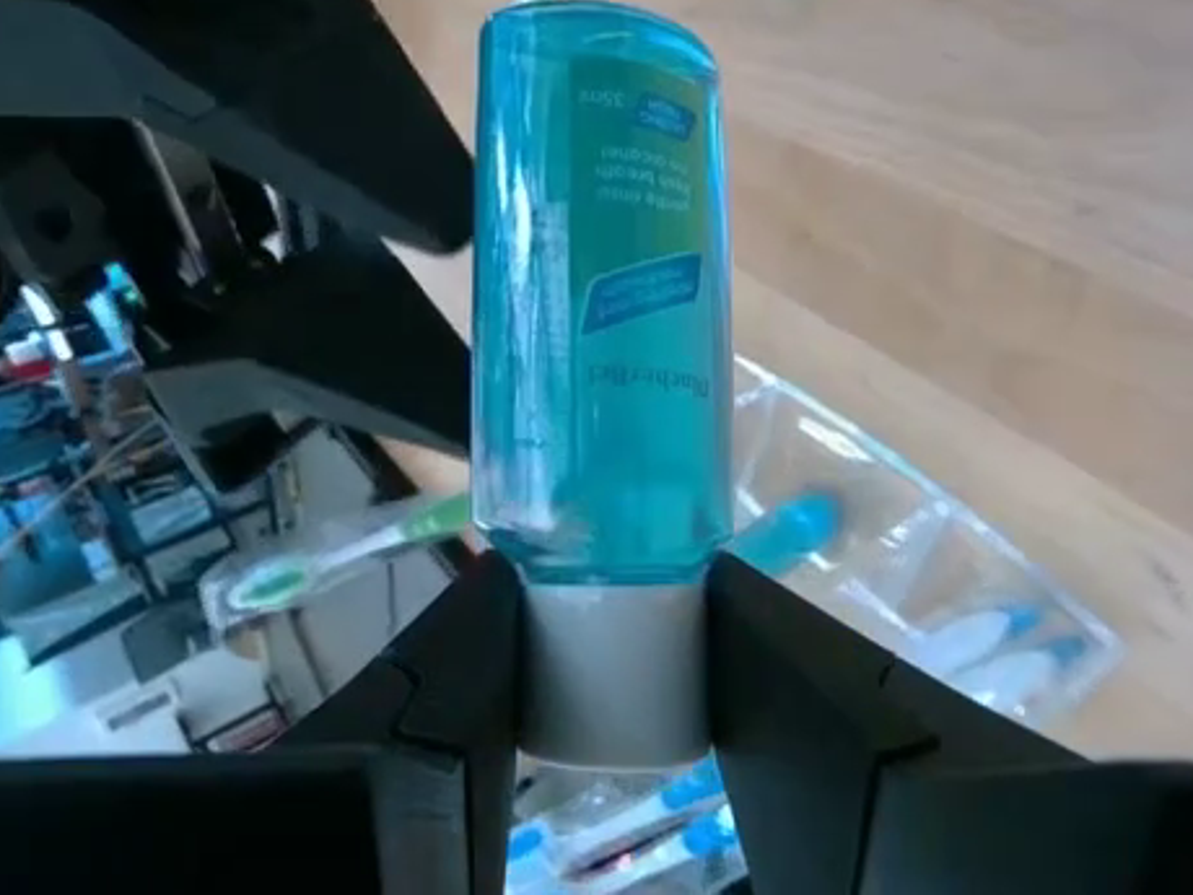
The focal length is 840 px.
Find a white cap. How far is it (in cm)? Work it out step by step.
Location: (615, 636)
Opposite edges: (613, 588), (616, 770)
Size in pixels = sqrt((616 - 613)^2 + (770 - 588)^2) = 182 px
Real size: about 1.9 cm
Distance = focal length * real size / size in pixels = 840 * 1.9 / 182 = 8.8 cm
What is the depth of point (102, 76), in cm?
10.9
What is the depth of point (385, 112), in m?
0.11
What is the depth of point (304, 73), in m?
0.11
